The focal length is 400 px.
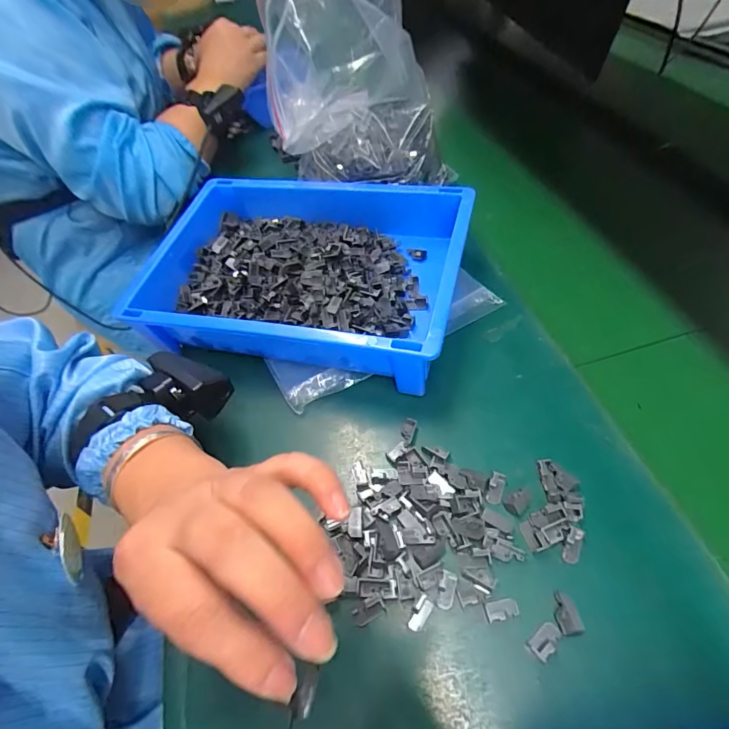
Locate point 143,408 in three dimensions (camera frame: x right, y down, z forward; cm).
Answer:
(-15.1, 3.0, 27.4)

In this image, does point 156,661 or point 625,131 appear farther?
point 625,131

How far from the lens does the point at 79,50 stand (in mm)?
478

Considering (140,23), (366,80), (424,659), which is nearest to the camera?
(424,659)

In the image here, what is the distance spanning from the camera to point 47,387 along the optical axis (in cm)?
26.7

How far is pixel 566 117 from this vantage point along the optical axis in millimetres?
724

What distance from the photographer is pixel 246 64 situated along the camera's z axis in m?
0.638

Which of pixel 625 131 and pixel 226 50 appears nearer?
pixel 625 131

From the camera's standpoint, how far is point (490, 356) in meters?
0.368

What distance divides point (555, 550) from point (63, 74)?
2.271 ft

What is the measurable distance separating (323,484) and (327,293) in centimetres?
24.5

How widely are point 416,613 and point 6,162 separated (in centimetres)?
74.1

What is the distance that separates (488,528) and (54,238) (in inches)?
29.90

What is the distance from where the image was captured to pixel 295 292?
38.4 centimetres

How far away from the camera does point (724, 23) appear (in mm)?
772

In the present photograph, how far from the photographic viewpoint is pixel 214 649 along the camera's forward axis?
0.133m

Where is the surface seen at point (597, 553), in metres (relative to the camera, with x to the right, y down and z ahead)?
(0.155, 0.126, 0.268)

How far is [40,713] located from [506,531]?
0.274m

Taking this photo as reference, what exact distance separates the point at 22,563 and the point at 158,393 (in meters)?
0.117

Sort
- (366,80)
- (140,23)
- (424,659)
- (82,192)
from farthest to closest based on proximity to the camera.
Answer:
1. (140,23)
2. (82,192)
3. (366,80)
4. (424,659)

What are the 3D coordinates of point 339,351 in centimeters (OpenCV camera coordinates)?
(-2.0, -1.1, 32.9)

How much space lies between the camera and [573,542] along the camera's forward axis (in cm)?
26.7

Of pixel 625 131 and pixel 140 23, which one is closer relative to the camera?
pixel 625 131
